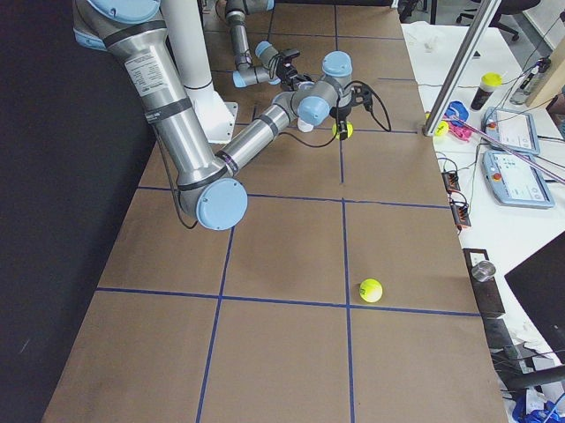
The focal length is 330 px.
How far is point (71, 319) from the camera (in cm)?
108.4
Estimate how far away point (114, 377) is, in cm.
89.7
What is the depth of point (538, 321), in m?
0.908
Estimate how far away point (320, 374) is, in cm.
89.9
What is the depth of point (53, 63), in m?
0.864
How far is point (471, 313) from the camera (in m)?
0.992
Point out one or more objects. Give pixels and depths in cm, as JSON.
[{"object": "black computer monitor", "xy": [538, 284], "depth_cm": 88.4}, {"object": "aluminium frame post", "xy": [484, 16], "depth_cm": 102.0}, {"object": "spare tennis balls on desk", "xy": [443, 128], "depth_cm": 154.7}, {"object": "blue cloth", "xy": [456, 112], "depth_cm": 167.9}, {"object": "dark bottle yellow lid", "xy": [490, 80], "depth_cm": 156.2}, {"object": "metal cup", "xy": [481, 271], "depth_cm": 108.0}]
